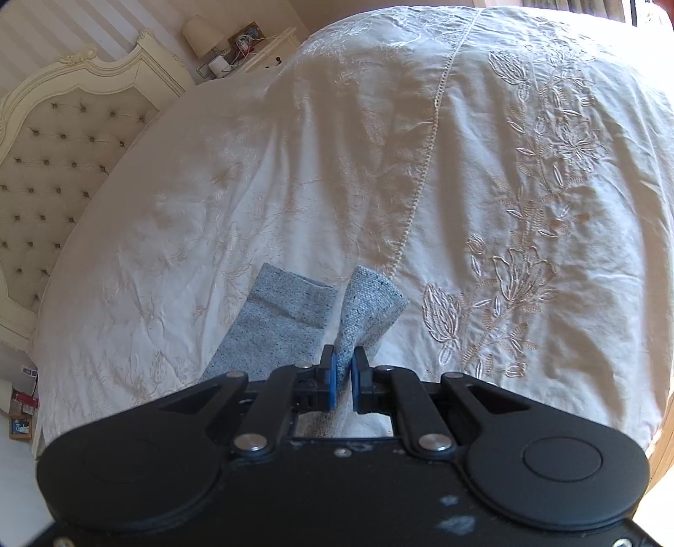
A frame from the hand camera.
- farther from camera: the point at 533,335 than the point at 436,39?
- no
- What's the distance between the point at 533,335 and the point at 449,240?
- around 12.2 centimeters
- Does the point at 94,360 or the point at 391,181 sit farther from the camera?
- the point at 94,360
